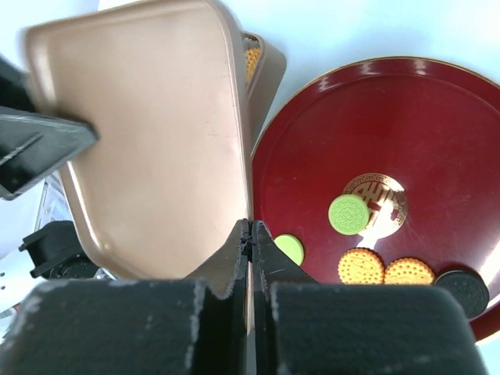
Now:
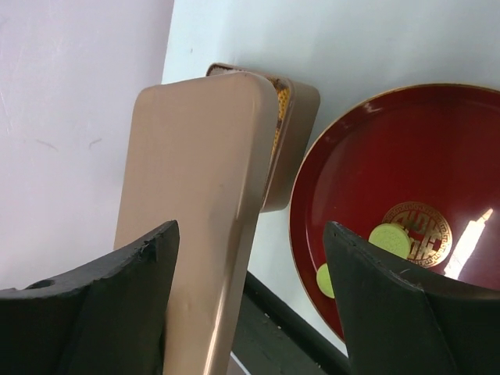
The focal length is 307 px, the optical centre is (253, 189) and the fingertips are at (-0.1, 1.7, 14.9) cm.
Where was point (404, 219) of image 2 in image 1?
[364, 190]
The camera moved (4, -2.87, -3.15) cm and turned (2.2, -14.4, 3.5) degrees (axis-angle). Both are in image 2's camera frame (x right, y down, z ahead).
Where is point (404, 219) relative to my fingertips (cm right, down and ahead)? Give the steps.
Same point in image 1: (364, 190)
Lens distortion: small
Without the rotation = (364, 190) rotated by (-2.2, 14.4, -3.5) degrees = (462, 192)
Disparity in x = 462 - 404 = 58 px
Pixels from centre = 462 - 253 = 209 px
Depth = (focal length * move right - pixels from centre * move ahead) / disparity = (307 * 4 - 209 * (-3.15)) / 58 = (1228 - (-658.35)) / 58 = 1886.35 / 58 = 32.5 cm
Right of the camera ~ 16.2 cm
Down from the camera ~ 3.3 cm
From the fingertips = (right, down, depth) - fingertips = (16.2, 3.3, 32.5) - (-0.1, 1.7, 14.9) = (16.3, 1.6, 17.6) cm
If I closed now, would that point be between the fingertips? no
